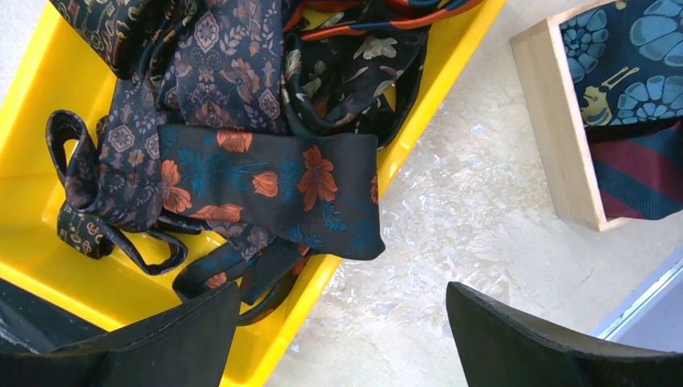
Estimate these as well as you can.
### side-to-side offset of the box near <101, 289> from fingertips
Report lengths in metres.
0.196 m left to line up with the box near <101, 289>.

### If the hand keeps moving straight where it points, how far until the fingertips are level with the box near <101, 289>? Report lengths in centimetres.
Looks like 7.6 cm.

